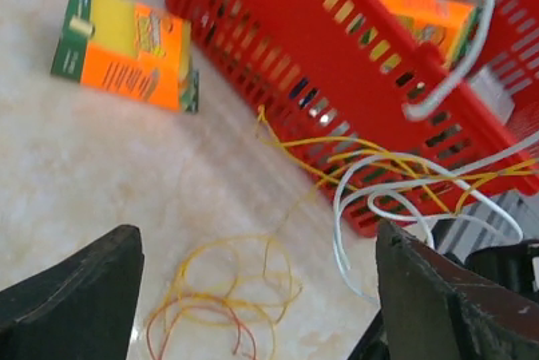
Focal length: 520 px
Would moving the gripper 800 mm in its pointing direction leave it still before the red basket seen at [274, 4]? Answer in JSON. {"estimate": false}
Left or right of the claw is the red basket seen at [274, 4]? Answer in JSON. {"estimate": "right"}
Please estimate how far the orange box seen at [122, 47] lies ahead of the gripper tips along its pointing axis. (in mm) Answer in JSON. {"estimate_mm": 330}
Before grasping the orange box seen at [122, 47], does the gripper need to go left? Answer in JSON. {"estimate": true}
